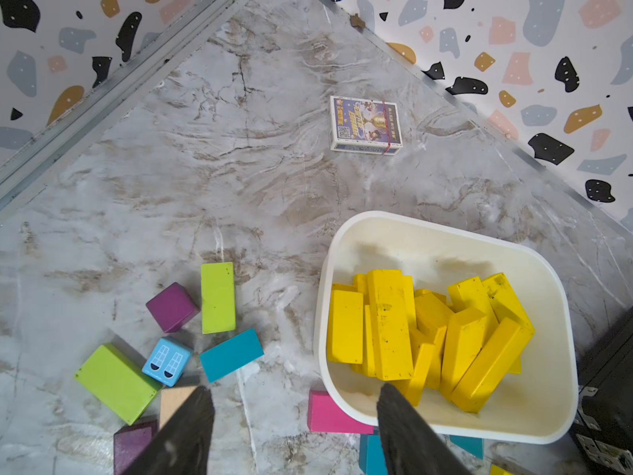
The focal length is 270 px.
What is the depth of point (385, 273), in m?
0.25
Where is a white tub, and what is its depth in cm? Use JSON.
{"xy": [528, 411], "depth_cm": 24.8}
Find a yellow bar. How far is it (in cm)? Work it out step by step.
Location: (478, 383)
Edge pixels: (460, 408), (520, 325)
Size in the image = √((520 - 460)² + (408 - 325)²) = 102 px
Physical size ≈ 9.3 cm
Depth = focal length × physical size / size in the image = 270 × 9.3 / 102 = 24.6 cm
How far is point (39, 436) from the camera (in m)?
0.21
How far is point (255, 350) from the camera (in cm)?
22.8
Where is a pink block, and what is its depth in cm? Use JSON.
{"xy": [328, 419], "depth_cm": 23.9}
